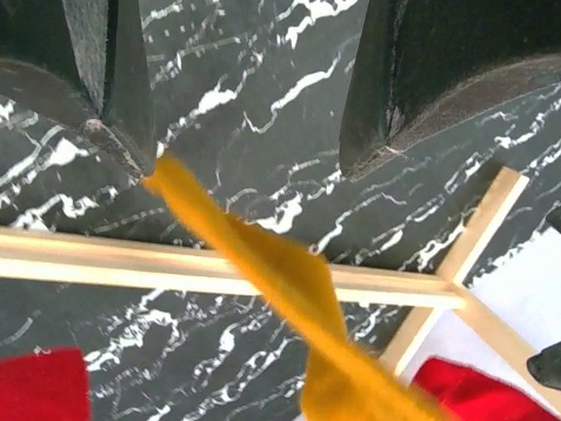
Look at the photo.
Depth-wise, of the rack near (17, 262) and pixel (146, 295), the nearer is the rack near (17, 262).
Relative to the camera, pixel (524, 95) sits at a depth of 49 centimeters.
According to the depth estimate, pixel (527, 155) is 53 centimeters from the camera.
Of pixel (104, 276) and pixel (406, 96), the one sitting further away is pixel (104, 276).
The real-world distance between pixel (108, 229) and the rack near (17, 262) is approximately 8 centimeters.
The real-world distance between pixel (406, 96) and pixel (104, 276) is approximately 29 centimeters.
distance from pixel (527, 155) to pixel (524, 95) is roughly 7 centimeters
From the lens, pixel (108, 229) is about 37 centimeters away.
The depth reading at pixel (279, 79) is 38 centimeters.
